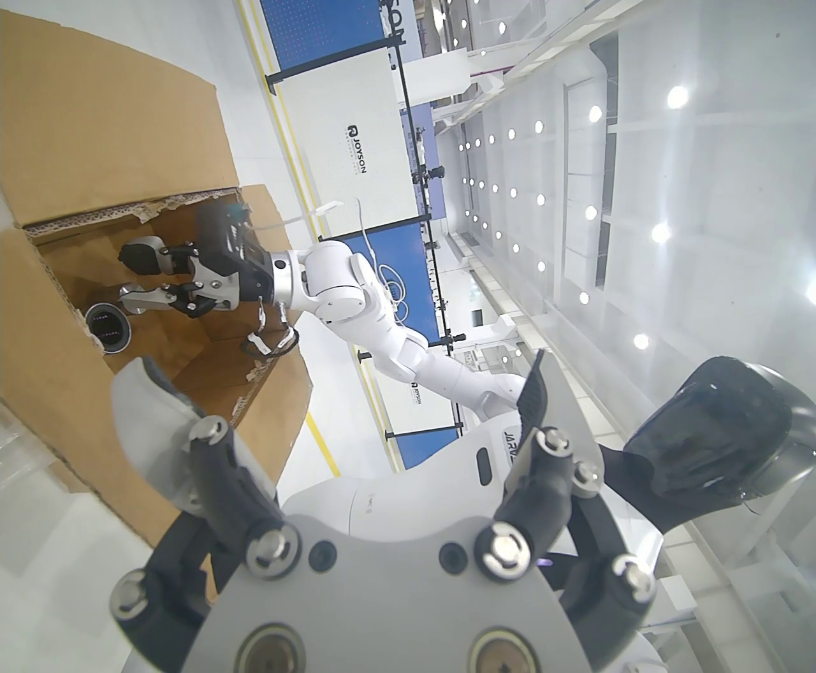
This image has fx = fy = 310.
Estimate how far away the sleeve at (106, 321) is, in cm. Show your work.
True size: about 4.9 cm
Edge pixels: (94, 304), (125, 348)
Apparent size = sqrt((125 - 94)^2 + (348 - 304)^2) = 54 px
Distance = focal length * true size / apparent size = 310 * 4.9 / 54 = 28.1 cm
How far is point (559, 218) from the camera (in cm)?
592.4
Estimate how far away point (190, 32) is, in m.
1.501
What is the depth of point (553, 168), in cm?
589.0
